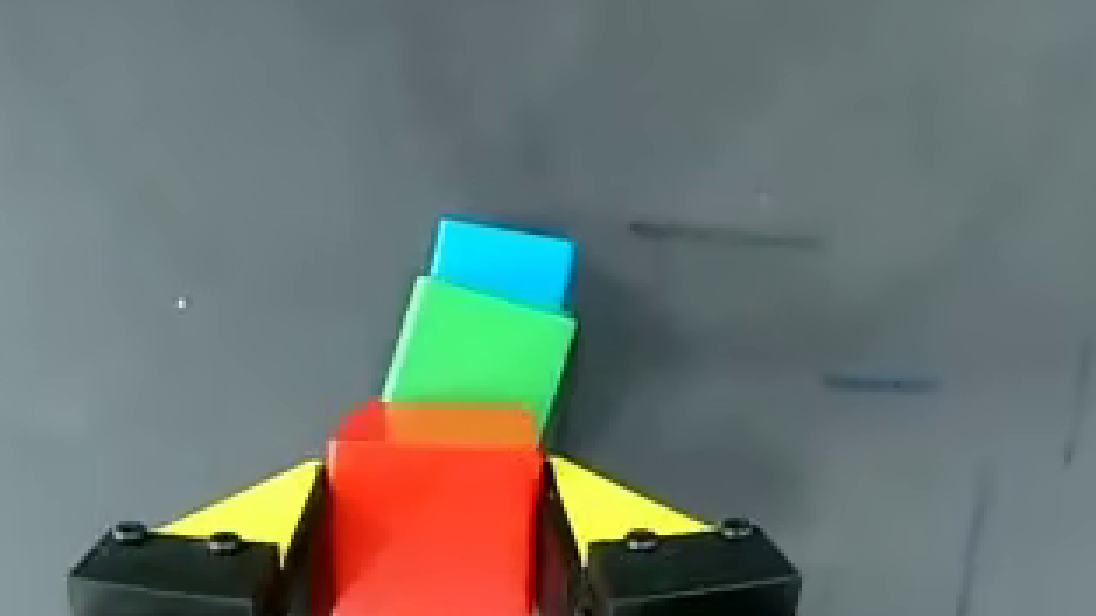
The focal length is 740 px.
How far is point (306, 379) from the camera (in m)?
0.194
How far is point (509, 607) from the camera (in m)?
0.094
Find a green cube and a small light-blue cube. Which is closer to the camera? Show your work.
Green cube: pixel (474, 348), depth ≈ 13.1 cm
Small light-blue cube: pixel (512, 264), depth ≈ 16.0 cm
Comparison: 13.1 < 16.0
Answer: green cube
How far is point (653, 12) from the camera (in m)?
0.192
